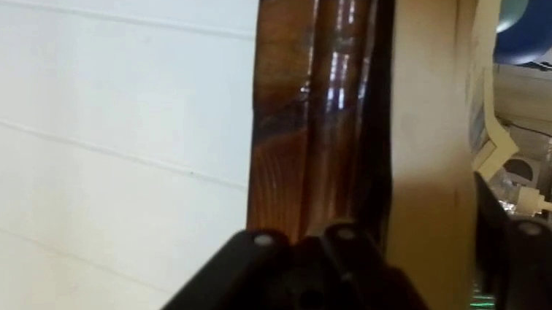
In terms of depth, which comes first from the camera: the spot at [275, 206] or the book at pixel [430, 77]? The closer one is the book at pixel [430, 77].
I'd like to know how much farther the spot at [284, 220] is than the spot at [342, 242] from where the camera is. 7.7cm more distance.
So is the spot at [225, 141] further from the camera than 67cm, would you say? Nope
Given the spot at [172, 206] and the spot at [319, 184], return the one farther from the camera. The spot at [172, 206] is further.
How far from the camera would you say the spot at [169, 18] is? About 29.5cm.
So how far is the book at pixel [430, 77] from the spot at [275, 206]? Just about 7.9cm.
